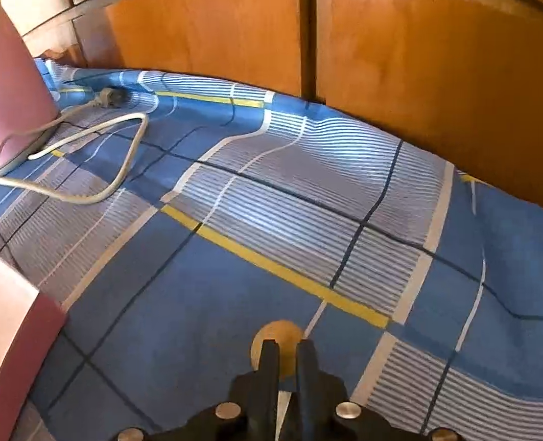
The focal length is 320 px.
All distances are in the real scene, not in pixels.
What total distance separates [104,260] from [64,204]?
9.7 centimetres

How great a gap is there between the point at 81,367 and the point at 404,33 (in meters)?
0.306

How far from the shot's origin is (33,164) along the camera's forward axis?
11.65 inches

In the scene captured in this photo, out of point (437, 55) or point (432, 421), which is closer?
point (432, 421)

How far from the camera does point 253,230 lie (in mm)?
195

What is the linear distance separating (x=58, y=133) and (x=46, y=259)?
0.231m

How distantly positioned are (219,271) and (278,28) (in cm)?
21.1

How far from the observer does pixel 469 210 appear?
0.601ft

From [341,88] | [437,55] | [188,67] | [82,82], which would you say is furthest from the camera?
[82,82]

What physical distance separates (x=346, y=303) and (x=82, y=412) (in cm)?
16.0

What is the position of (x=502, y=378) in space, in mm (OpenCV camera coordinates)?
(126, 82, 120)

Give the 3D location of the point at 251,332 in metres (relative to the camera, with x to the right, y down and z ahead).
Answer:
(-0.011, 0.058, 0.155)

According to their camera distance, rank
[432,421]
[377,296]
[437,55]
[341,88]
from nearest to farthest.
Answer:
[432,421]
[377,296]
[437,55]
[341,88]

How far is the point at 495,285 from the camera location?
149mm

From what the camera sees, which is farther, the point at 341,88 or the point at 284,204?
the point at 341,88

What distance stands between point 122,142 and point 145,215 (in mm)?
119

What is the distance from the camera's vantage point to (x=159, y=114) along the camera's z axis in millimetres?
325

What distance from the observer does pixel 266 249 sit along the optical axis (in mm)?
186

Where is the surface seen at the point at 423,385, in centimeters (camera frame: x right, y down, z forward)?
(7.6, 8.0, 12.7)

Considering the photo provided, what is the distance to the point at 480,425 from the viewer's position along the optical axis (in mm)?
107

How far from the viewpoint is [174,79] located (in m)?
0.319

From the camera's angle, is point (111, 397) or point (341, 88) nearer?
point (111, 397)

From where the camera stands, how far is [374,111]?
249mm
